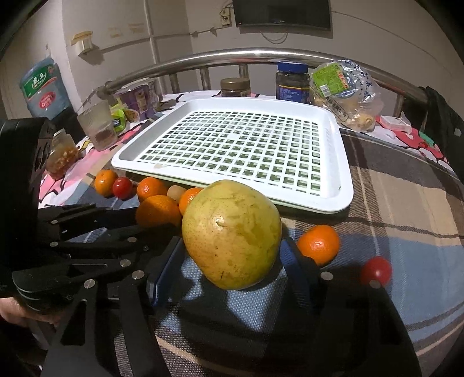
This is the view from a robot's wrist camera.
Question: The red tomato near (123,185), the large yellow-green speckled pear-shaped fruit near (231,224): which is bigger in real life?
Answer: the large yellow-green speckled pear-shaped fruit

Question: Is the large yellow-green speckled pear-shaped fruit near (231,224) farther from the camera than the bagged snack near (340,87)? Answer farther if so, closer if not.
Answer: closer

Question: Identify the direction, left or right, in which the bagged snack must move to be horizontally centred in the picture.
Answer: left

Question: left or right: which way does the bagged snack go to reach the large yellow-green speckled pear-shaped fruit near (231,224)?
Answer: left

